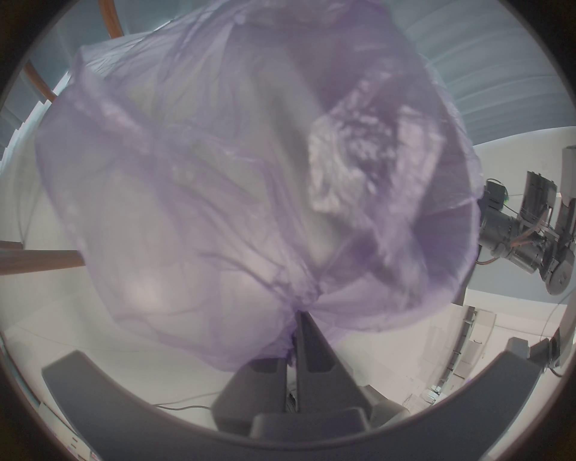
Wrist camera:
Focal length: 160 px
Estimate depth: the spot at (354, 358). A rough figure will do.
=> 0.35 metres.
